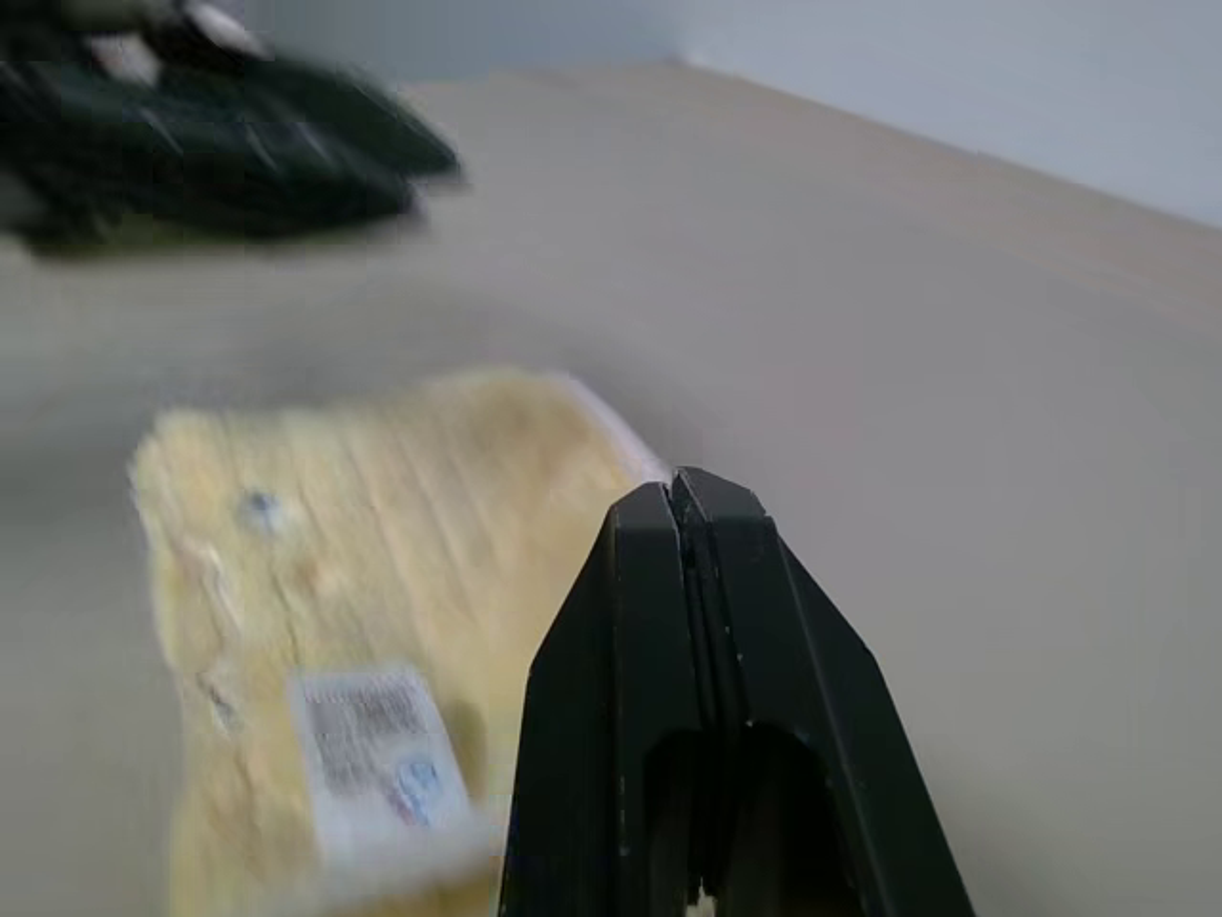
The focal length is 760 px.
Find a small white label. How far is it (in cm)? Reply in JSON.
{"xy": [384, 774], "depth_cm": 14.2}
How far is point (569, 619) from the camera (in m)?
0.07
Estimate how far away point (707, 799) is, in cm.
6.4
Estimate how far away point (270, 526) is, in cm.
19.9
